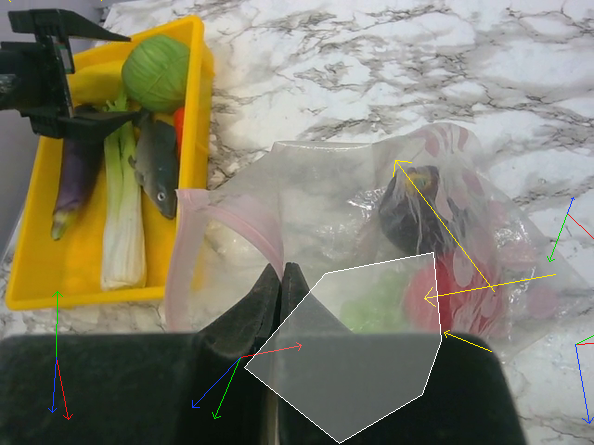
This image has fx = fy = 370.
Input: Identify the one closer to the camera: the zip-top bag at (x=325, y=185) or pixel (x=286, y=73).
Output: zip-top bag at (x=325, y=185)
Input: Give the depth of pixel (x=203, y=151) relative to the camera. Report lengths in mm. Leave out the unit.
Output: 446
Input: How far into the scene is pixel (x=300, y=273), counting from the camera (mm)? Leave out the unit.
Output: 135
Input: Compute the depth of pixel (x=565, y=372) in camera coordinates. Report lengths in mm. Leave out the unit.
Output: 296
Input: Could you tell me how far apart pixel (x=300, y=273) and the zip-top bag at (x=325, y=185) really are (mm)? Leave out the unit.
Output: 280
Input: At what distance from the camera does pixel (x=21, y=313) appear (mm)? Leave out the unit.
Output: 496
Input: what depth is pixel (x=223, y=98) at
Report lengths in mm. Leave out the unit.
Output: 501
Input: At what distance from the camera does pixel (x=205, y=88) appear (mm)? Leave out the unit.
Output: 480
